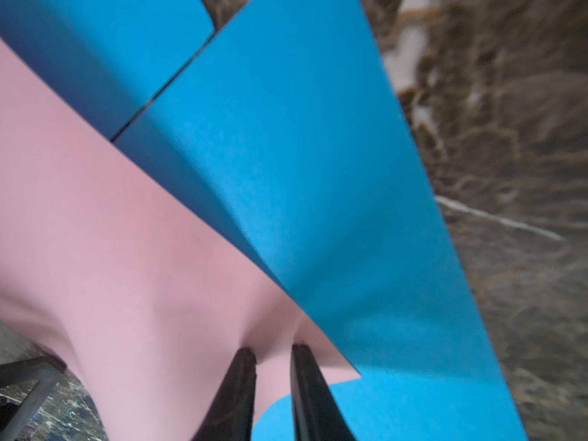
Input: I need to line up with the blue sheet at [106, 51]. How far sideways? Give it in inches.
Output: 1.6 in left
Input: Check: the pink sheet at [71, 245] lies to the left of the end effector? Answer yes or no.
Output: Yes
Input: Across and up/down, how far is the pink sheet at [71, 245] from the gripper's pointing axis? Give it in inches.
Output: 2.7 in left; 1.7 in up
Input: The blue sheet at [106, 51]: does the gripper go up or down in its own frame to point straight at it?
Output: Up
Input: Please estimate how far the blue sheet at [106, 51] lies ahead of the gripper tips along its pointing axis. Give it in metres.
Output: Roughly 0.007 m
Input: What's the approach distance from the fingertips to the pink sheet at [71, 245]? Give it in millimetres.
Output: Roughly 8 mm
